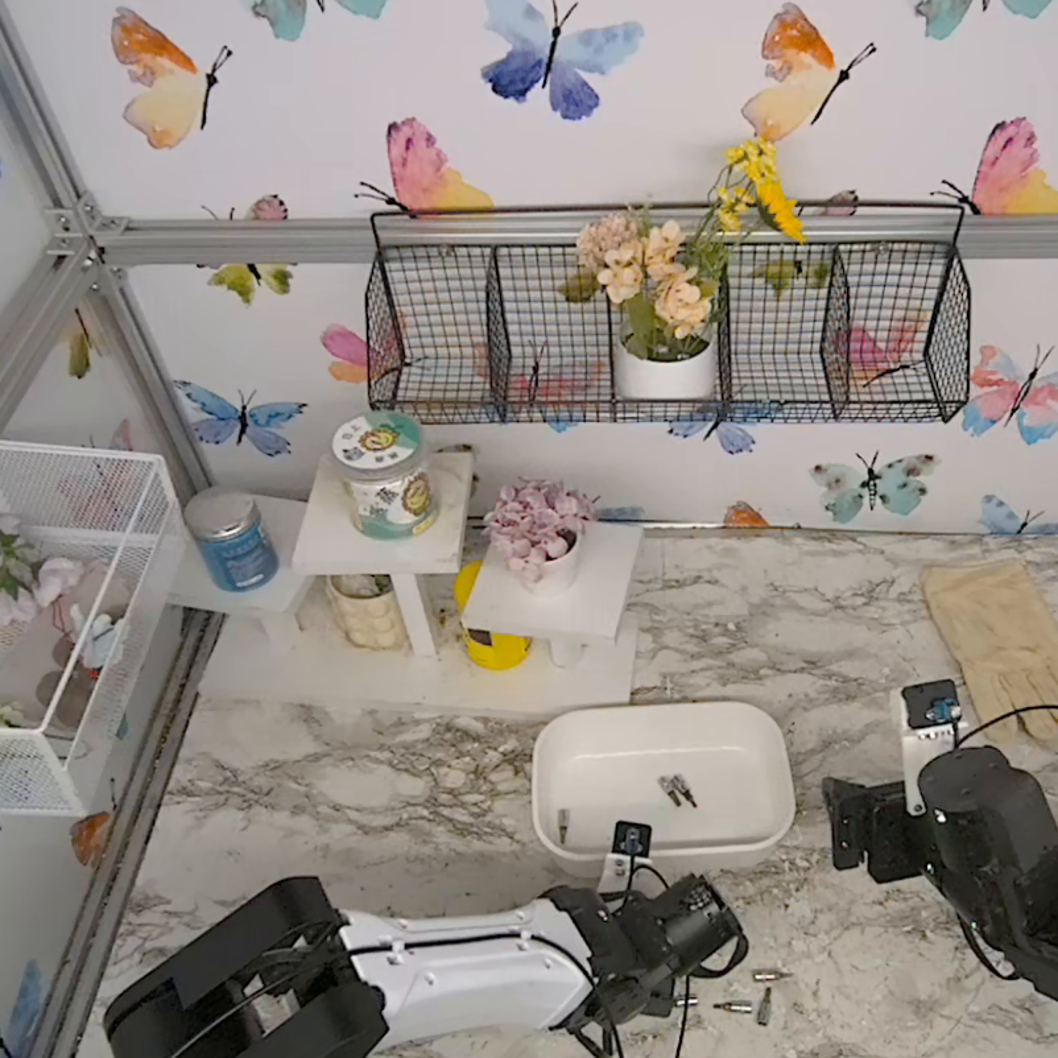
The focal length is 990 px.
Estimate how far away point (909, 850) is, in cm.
71.1
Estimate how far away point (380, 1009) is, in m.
0.460
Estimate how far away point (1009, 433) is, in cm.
115.5
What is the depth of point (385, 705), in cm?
107.1
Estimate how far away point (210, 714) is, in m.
1.071
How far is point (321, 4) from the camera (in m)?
0.826
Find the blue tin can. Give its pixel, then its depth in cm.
(240, 553), 92.5 cm
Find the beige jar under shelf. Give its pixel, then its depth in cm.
(366, 608), 105.9 cm
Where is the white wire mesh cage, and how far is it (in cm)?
(19, 635), 76.6 cm
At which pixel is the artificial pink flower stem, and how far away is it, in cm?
(5, 563), 75.3 cm
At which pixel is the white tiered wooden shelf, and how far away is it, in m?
(428, 622), 1.047 m
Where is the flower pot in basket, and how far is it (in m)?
(657, 285), 0.825 m
